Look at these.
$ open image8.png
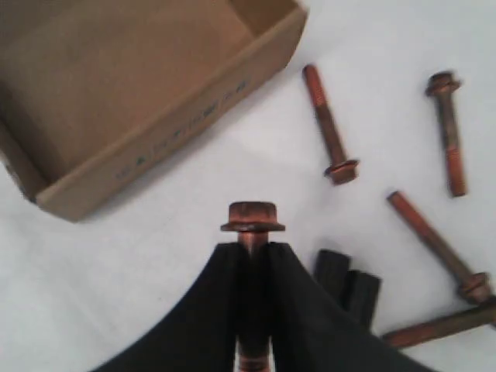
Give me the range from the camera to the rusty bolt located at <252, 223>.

0.105 m

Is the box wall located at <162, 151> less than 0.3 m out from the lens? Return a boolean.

True

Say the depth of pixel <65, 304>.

0.158 m

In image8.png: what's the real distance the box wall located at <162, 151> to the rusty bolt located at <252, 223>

0.066 m

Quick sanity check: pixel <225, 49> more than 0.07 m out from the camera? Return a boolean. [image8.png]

True

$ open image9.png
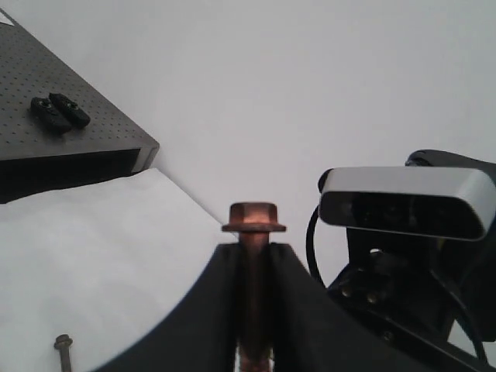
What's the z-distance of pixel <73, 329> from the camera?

0.497 m

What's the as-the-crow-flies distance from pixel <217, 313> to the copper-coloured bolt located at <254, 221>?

0.035 m

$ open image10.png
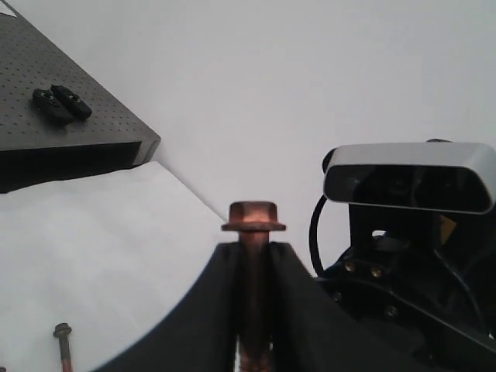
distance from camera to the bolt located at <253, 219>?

0.109 m

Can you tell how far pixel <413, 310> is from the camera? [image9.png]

0.192 m

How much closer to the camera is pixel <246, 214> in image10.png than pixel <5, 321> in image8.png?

0.047 m

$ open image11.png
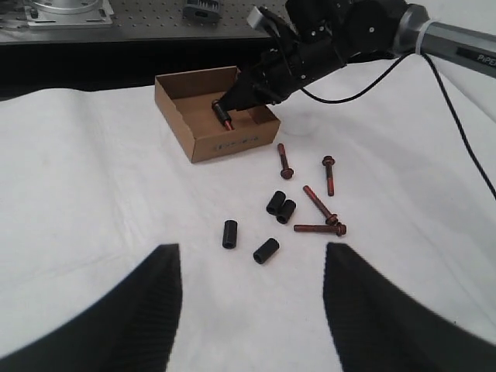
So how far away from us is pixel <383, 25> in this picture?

0.456 m

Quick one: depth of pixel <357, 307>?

0.090 m

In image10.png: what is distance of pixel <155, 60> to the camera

0.947 m

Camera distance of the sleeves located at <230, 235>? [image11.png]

0.497 m

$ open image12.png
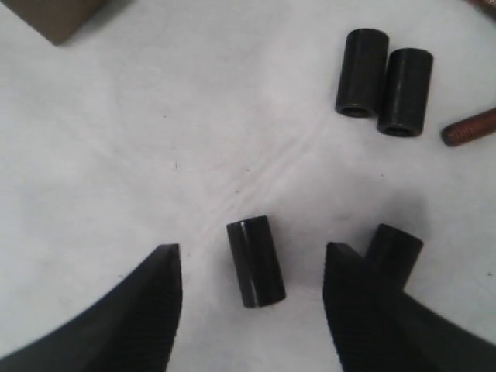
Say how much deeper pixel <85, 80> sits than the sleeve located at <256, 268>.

0.031 m

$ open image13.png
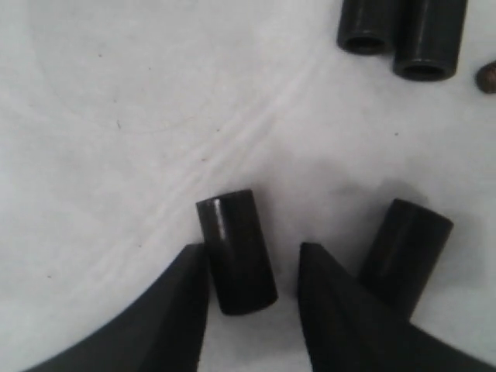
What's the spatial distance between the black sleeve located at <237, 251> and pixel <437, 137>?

0.073 m

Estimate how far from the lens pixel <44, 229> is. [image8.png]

0.161 m

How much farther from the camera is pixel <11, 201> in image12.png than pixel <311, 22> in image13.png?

0.049 m

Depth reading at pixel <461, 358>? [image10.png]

0.151 m

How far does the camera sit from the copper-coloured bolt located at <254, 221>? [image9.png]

0.109 m

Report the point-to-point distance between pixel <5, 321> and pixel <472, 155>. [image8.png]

0.204 m

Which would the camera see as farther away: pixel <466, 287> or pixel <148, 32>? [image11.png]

Pixel <148, 32>

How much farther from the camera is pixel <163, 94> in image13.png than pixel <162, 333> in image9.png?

0.053 m

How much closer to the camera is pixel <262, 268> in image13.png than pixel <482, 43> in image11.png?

0.310 m

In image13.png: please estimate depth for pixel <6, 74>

0.125 m

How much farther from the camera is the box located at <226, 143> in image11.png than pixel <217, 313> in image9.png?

0.506 m

